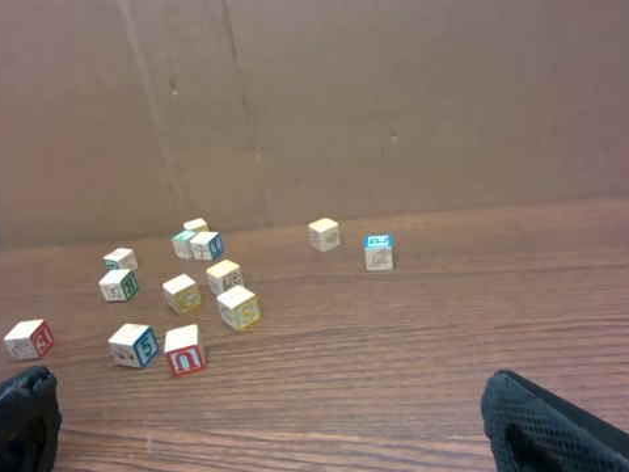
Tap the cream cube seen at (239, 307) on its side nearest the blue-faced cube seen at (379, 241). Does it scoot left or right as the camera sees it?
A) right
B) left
B) left
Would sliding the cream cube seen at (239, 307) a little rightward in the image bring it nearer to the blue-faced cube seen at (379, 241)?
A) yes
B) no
A) yes
